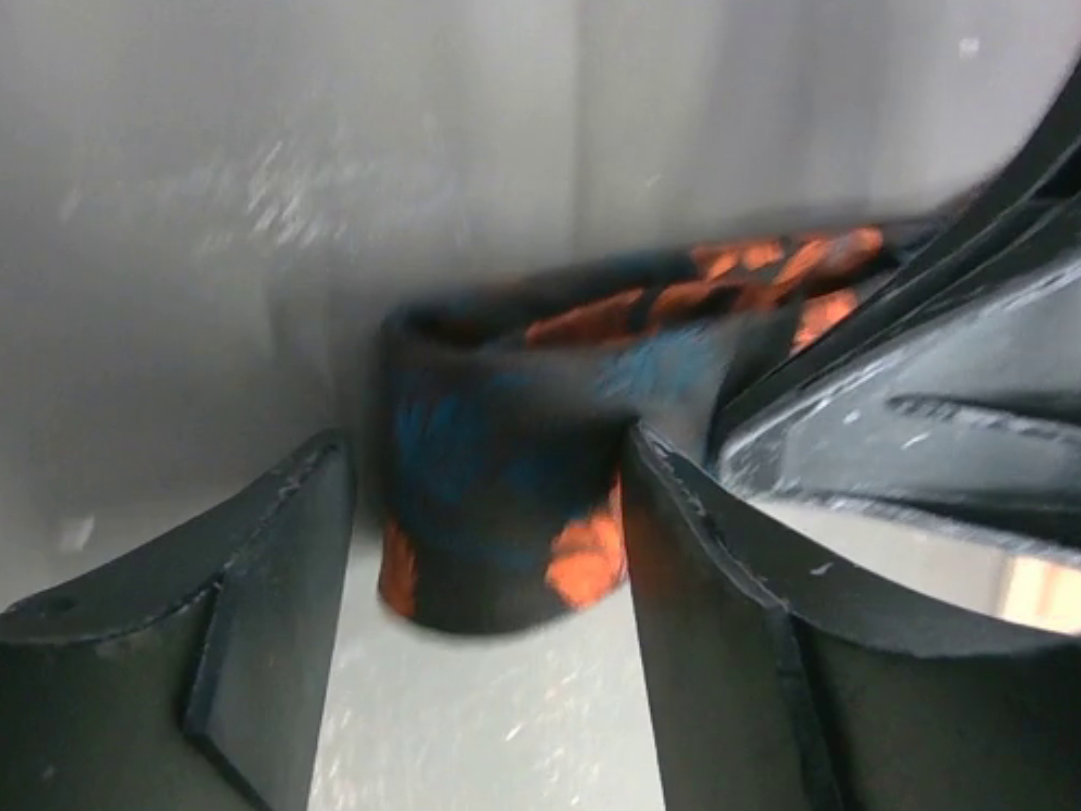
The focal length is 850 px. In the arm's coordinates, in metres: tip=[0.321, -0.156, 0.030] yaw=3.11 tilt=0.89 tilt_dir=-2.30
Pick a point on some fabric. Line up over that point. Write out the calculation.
Fabric: pixel (516, 381)
Where the gripper would land: (482, 447)
Error right in the picture: about -0.002 m
Error up in the picture: about 0.015 m
Picture right, in the arm's axes = (cos(yaw), sin(yaw)) = (cos(3.11), sin(3.11)) = (-1.000, 0.032)
Picture up, in the arm's axes = (-sin(yaw), cos(yaw)) = (-0.032, -1.000)
Move = error right * picture right + error up * picture up = -0.002 * (-1.000, 0.032) + 0.015 * (-0.032, -1.000) = (0.002, -0.015) m
New position = tip + move = (0.321, -0.156) + (0.002, -0.015) = (0.323, -0.171) m
Distance to move = sqrt(0.002^2 + (-0.015)^2) = 0.015 m
Lined up to begin with (within 0.02 m)? 0.015 < 0.02, so yes
